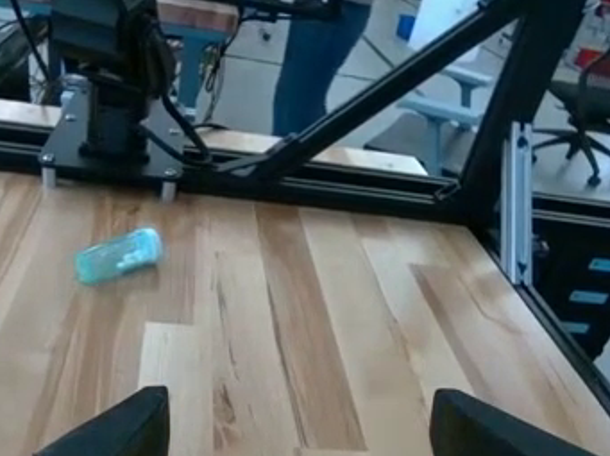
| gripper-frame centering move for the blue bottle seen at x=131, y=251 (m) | left 0.105, then down 0.045 |
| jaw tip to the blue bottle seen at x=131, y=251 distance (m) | 0.336 |
